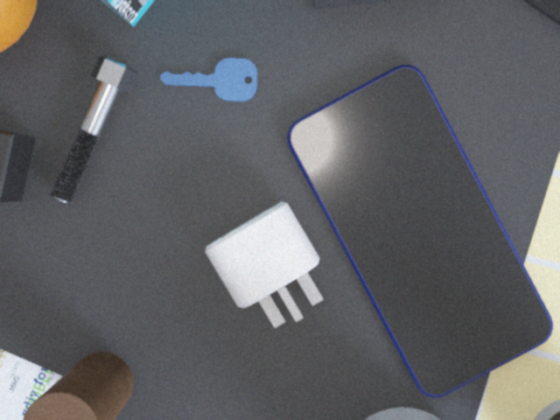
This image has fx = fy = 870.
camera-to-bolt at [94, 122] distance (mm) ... 427
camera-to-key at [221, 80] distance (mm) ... 438
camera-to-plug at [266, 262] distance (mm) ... 411
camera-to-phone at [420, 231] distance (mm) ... 435
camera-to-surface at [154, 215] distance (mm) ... 443
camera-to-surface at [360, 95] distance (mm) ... 433
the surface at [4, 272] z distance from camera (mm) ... 445
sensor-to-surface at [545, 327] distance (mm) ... 436
